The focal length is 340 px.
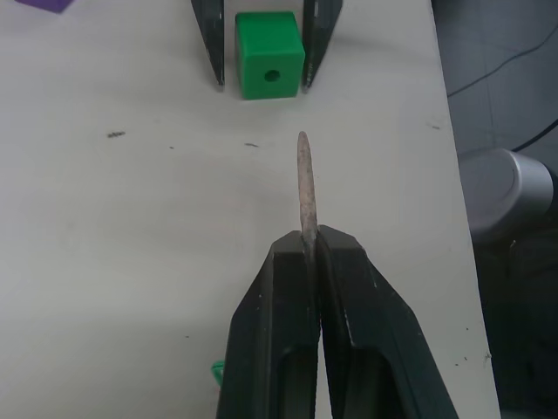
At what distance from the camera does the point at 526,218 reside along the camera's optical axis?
0.988 ft

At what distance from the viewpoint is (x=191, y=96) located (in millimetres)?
169

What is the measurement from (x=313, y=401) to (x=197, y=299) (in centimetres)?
7.1

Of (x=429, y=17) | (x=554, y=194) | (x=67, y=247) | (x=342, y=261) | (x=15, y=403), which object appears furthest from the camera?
(x=554, y=194)

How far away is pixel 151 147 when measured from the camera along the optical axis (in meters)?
0.152

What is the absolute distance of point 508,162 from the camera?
1.015 feet

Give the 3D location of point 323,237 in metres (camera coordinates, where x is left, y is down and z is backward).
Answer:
(-0.011, 0.007, -0.085)

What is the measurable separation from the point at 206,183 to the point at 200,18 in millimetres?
75

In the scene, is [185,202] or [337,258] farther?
[185,202]

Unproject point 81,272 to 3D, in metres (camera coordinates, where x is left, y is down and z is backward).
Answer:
(0.072, 0.023, -0.124)

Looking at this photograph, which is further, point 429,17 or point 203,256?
point 429,17

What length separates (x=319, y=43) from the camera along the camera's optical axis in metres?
0.162

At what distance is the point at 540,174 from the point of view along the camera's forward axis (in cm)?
30.4

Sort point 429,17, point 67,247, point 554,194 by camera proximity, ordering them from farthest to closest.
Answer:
point 554,194 > point 429,17 > point 67,247

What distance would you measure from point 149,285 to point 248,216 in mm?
45

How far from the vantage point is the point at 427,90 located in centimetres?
19.0

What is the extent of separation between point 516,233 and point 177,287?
0.313 meters

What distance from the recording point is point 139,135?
0.154 m

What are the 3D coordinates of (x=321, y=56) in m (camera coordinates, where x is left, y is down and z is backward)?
(-0.021, -0.073, -0.164)

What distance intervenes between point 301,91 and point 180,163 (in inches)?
2.93

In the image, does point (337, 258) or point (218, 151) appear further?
point (218, 151)

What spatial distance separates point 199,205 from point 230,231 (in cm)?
1.7

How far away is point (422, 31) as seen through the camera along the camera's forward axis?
0.702ft
